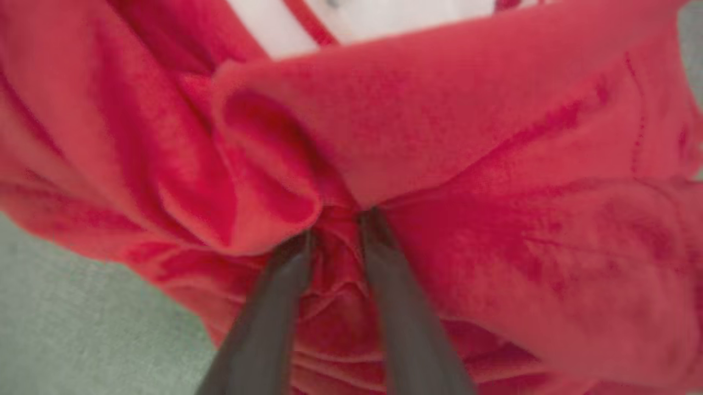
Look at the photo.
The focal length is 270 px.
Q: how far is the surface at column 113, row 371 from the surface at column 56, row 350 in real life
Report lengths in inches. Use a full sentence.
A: From the surface at column 56, row 350 to the surface at column 113, row 371 it is 1 inch.
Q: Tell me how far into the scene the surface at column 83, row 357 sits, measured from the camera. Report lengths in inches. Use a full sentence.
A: The distance from the camera to the surface at column 83, row 357 is 4 inches.
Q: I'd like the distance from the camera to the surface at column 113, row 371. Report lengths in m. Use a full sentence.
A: In camera coordinates, the surface at column 113, row 371 has a depth of 0.11 metres.
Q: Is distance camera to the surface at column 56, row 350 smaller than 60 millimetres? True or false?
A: False
